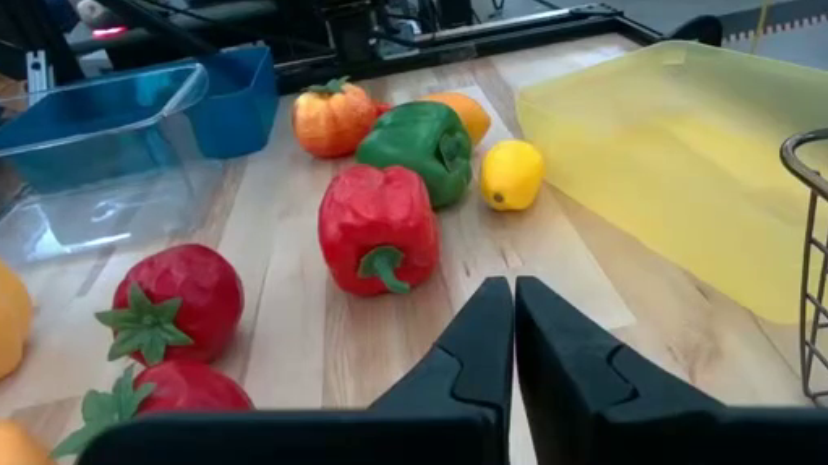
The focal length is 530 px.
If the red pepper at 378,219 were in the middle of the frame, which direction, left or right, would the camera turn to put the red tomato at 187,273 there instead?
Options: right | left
left
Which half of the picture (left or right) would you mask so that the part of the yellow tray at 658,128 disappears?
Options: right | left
right
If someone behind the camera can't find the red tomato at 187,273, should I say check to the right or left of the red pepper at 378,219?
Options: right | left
left
